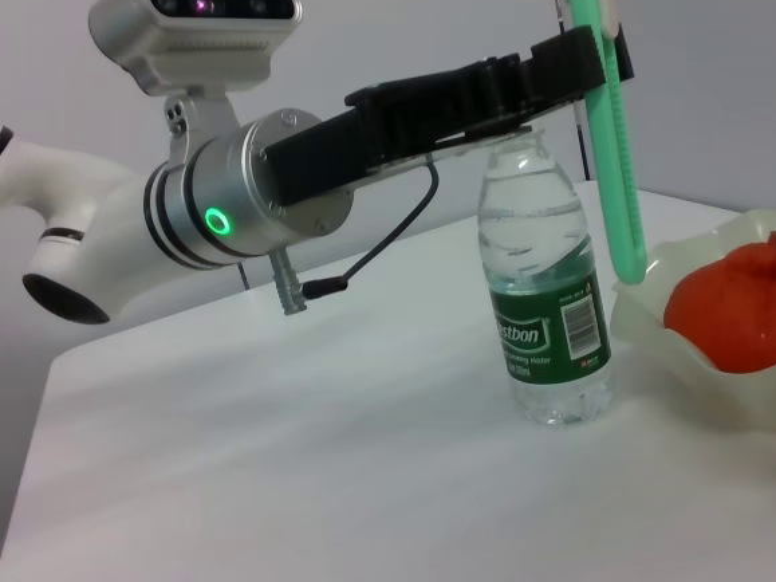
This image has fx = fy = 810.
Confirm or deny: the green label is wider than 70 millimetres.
No
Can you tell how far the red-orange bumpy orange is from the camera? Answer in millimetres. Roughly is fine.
Roughly 430 millimetres from the viewpoint.
